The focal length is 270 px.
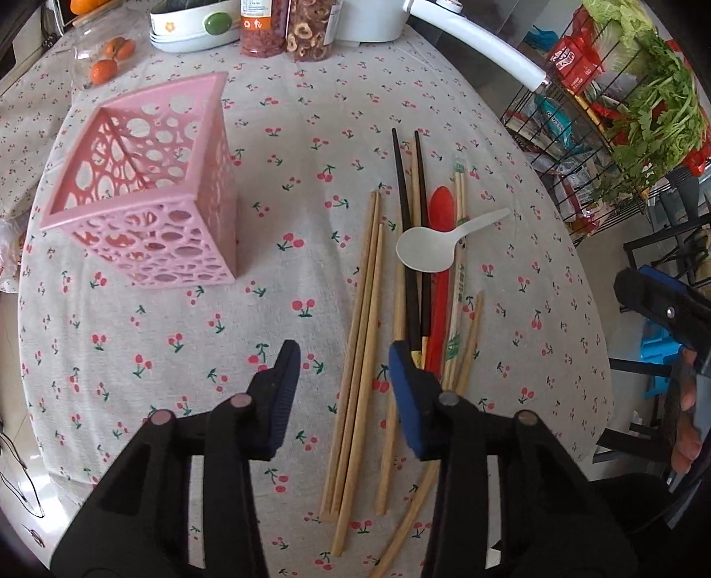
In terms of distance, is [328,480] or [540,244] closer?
[328,480]

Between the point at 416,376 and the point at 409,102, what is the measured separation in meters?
0.293

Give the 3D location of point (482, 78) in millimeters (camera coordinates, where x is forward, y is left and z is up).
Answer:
(777, -566, 820)

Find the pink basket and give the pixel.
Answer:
[147, 187]

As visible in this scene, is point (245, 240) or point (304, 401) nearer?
point (304, 401)

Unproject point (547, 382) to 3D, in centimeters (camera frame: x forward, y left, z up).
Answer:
(17.6, -17.8, -9.0)

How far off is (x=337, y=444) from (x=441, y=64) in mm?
496

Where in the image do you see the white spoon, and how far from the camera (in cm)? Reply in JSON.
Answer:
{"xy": [429, 254], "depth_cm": 17.3}

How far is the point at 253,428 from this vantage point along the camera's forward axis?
0.068 meters

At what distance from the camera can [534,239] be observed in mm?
227

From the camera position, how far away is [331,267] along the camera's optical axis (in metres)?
0.179

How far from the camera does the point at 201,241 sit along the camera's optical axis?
10.7 centimetres

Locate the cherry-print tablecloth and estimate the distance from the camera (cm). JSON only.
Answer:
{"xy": [276, 311], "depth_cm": 16.3}

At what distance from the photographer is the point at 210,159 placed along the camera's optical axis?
9.7cm

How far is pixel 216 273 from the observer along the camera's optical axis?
0.142 meters

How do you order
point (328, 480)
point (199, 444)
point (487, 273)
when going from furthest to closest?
point (487, 273)
point (328, 480)
point (199, 444)

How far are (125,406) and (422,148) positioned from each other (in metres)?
0.323

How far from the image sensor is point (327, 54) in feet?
0.844

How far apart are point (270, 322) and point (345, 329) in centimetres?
4.6

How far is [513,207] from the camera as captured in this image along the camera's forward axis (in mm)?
235

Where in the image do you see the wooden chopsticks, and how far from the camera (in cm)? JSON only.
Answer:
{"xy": [362, 320], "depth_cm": 17.0}
